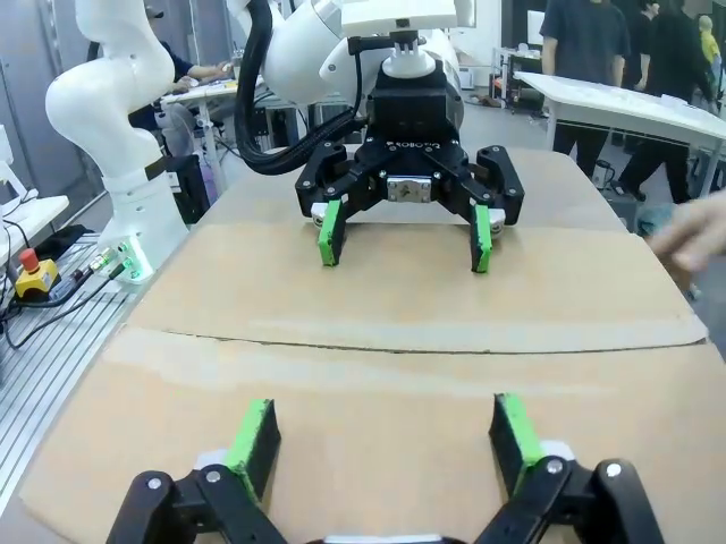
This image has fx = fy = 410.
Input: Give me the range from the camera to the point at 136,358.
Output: 19.5 cm
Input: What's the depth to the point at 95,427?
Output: 16.0 cm
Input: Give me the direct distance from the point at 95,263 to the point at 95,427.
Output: 64.4 cm
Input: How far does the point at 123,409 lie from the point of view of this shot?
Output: 17.0 cm
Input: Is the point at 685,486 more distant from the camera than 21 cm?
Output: No
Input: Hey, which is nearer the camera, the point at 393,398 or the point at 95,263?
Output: The point at 393,398
